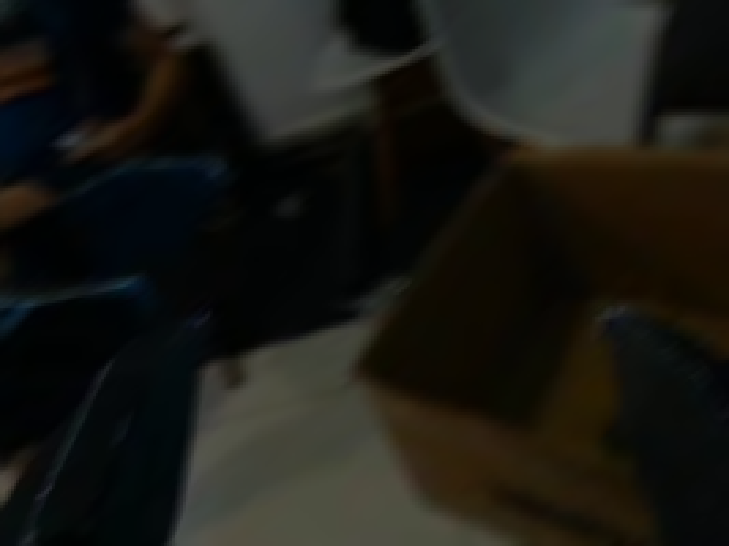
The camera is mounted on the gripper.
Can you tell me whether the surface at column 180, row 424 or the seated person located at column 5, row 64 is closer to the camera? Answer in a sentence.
From the camera's viewpoint, the closer of the surface at column 180, row 424 and the seated person located at column 5, row 64 is the surface at column 180, row 424.

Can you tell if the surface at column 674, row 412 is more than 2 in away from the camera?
yep

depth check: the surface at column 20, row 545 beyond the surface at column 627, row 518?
nope

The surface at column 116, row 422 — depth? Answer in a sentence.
From the lens, the surface at column 116, row 422 is about 3.0 in away.

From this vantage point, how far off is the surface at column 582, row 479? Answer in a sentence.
Along the camera's viewing axis, the surface at column 582, row 479 is 16.9 in out.

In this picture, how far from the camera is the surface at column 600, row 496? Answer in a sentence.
The depth of the surface at column 600, row 496 is 16.8 in.

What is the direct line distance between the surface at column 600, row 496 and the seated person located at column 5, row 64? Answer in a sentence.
The real-world distance between the surface at column 600, row 496 and the seated person located at column 5, row 64 is approximately 51.0 in.

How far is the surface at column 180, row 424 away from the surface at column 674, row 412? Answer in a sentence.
The direct distance between the surface at column 180, row 424 and the surface at column 674, row 412 works out to 2.6 in.

